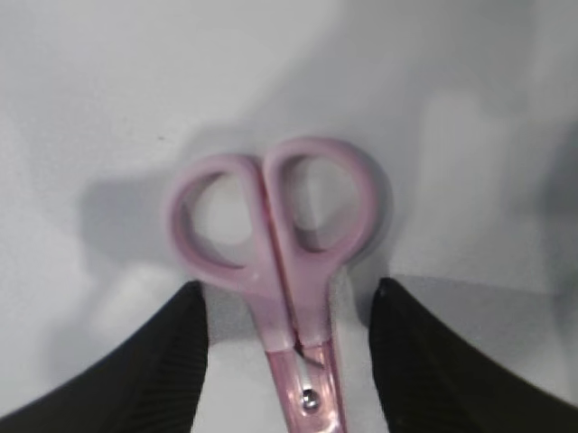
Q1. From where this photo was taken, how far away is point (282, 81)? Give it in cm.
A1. 10.5 centimetres

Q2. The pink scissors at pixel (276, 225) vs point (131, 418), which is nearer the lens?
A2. point (131, 418)

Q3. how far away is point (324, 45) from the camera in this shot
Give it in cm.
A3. 10.3 centimetres

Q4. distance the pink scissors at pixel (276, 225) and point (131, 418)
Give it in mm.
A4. 57 millimetres

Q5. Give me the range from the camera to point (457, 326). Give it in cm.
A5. 12.3 centimetres

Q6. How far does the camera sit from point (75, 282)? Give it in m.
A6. 0.117 metres

